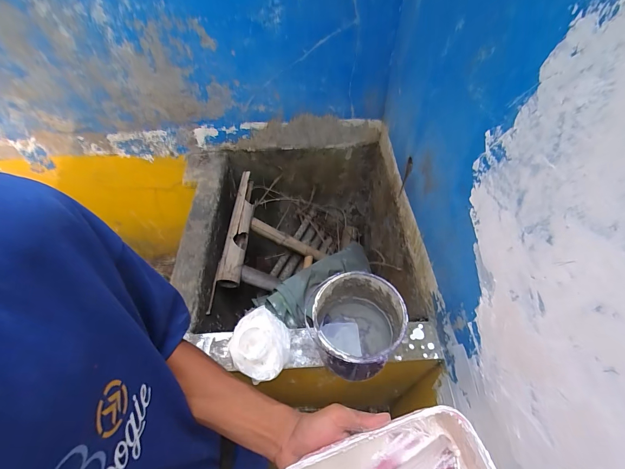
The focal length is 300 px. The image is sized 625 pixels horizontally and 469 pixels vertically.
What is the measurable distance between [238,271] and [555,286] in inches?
33.34

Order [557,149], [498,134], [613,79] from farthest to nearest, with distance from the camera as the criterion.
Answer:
1. [498,134]
2. [557,149]
3. [613,79]

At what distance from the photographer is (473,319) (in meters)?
0.57

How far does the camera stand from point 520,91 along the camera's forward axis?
1.385 ft

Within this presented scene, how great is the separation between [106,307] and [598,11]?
0.53 m

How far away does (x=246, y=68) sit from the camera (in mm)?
969

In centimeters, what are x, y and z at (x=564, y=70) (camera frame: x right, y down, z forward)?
(28.7, -18.7, 34.7)

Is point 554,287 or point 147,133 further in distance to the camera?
point 147,133

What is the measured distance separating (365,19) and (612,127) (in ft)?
2.67

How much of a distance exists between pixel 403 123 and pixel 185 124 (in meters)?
0.77

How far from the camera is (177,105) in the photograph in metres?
1.07

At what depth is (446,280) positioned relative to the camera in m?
0.70

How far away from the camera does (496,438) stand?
0.52 meters

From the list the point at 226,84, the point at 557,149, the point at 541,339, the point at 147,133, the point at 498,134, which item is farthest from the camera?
the point at 147,133

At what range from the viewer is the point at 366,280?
2.199 feet

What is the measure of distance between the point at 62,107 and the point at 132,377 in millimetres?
1193

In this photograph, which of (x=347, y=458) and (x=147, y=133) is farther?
(x=147, y=133)

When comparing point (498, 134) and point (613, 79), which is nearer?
point (613, 79)

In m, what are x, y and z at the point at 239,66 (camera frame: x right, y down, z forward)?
(-0.230, -0.532, 0.965)

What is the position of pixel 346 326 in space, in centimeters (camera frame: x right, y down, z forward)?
(8.3, 22.7, 74.9)

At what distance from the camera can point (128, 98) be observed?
1036mm

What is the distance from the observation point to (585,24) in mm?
318

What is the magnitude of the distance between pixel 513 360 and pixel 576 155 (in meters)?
0.31
